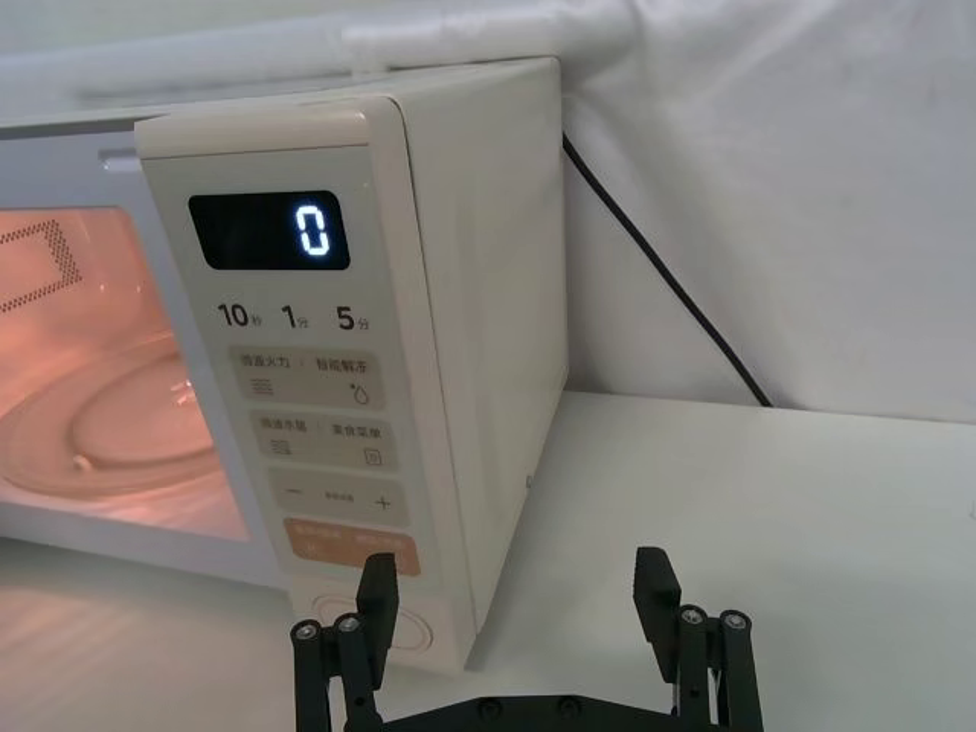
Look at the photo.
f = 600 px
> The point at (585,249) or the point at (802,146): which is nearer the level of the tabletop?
The point at (585,249)
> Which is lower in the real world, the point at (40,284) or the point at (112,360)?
The point at (112,360)
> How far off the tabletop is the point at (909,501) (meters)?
0.000m
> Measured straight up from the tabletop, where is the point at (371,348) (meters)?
0.180m
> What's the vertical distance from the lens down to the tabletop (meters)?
0.260m
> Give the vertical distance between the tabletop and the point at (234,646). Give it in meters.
0.000m
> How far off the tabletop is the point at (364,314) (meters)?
0.191m
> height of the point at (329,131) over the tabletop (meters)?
0.245m
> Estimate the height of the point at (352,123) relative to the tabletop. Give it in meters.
0.247m
